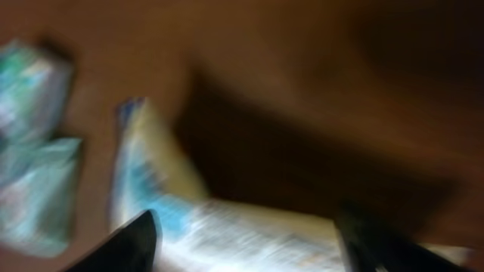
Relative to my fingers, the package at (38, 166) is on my left.
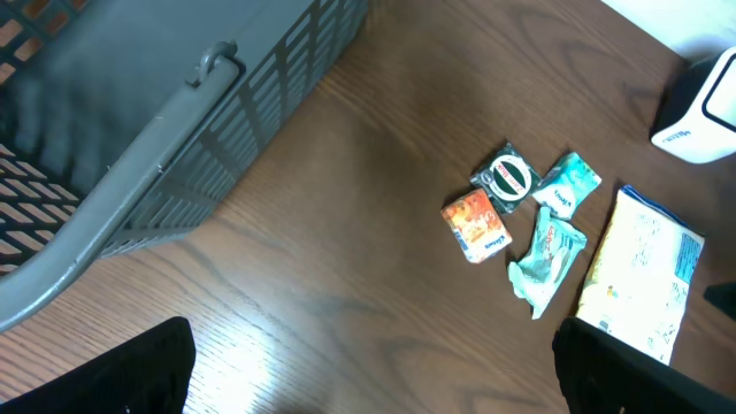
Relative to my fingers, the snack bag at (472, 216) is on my right.
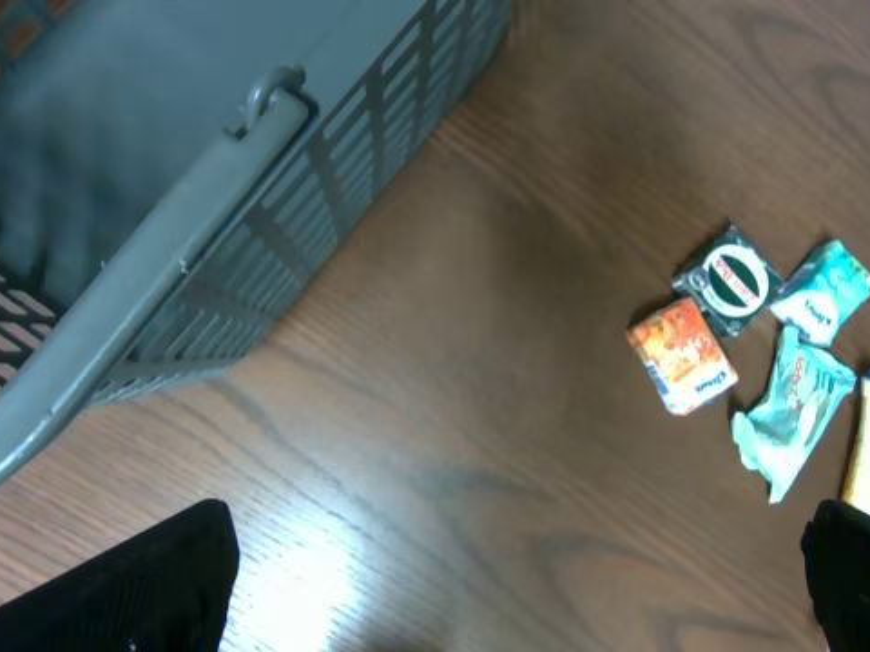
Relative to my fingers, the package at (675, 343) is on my right.
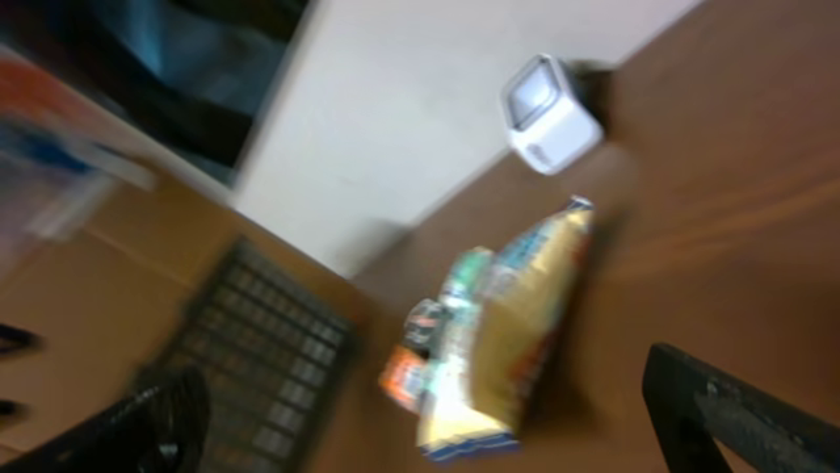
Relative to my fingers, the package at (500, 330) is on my right.
